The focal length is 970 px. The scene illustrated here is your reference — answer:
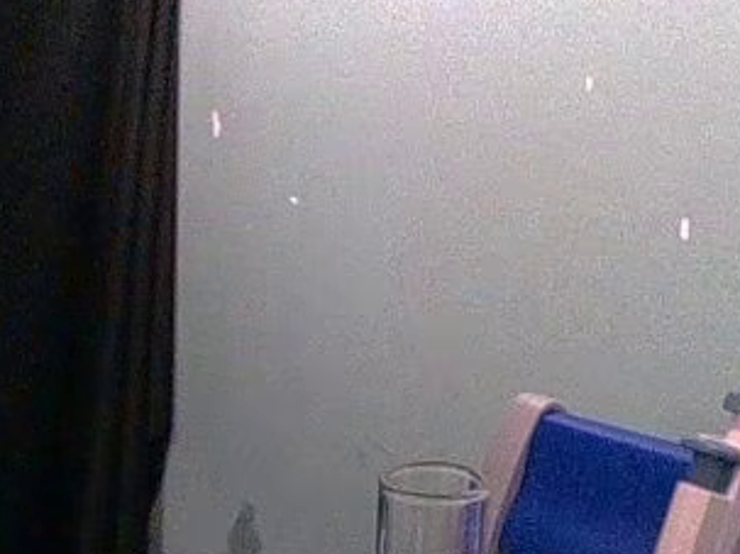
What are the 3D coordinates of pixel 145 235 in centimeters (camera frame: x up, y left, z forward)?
(4.5, 25.0, 107.7)

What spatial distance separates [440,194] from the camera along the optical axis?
27.40 inches

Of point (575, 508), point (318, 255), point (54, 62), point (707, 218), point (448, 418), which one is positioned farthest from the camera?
point (54, 62)

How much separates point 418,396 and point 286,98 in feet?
1.09

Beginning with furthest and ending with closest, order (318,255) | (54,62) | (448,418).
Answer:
1. (54,62)
2. (318,255)
3. (448,418)

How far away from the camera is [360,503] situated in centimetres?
76.7

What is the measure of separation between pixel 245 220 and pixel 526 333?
1.374ft

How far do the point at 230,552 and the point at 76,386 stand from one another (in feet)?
0.89

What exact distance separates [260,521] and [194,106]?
460 mm

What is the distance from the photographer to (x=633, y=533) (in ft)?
1.24

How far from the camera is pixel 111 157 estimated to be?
1.07m

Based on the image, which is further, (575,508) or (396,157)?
(396,157)

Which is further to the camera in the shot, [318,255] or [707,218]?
[318,255]

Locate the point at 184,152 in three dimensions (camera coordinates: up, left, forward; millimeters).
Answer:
(140, 209, 1093)

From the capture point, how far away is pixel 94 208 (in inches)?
42.28

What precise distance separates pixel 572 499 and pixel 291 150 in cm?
54.4

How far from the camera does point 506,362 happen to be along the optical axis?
63.0 cm

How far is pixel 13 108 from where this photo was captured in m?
1.02

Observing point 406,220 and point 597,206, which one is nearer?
point 597,206

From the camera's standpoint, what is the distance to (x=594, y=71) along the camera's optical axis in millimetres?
576

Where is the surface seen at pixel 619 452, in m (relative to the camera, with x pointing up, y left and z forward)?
(-0.074, -0.104, 0.397)

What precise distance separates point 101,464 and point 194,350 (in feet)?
0.54

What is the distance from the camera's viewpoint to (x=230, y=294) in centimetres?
97.9
